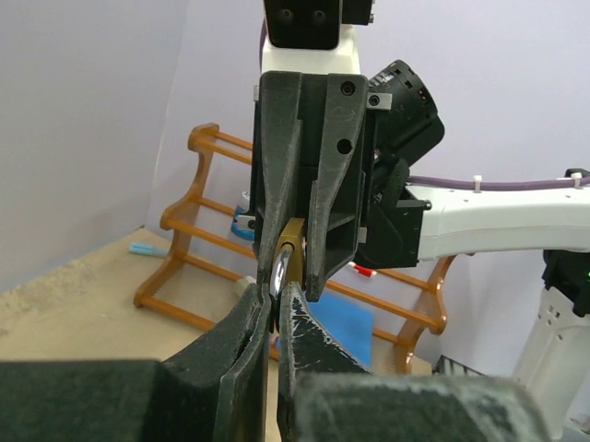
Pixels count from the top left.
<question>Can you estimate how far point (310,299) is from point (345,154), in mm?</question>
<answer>82</answer>
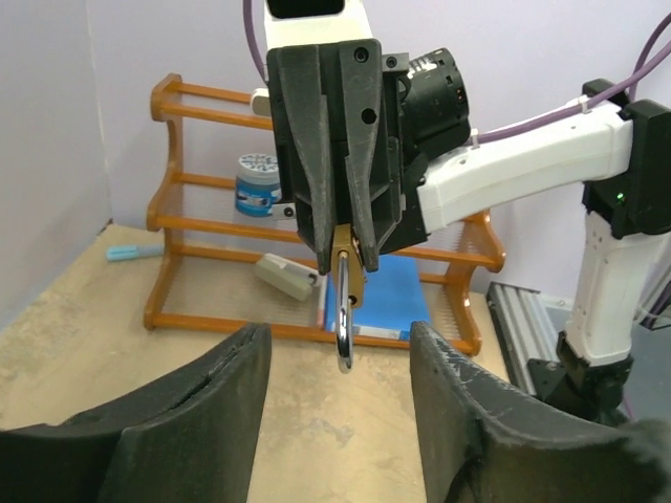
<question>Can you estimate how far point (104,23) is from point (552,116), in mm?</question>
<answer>654</answer>
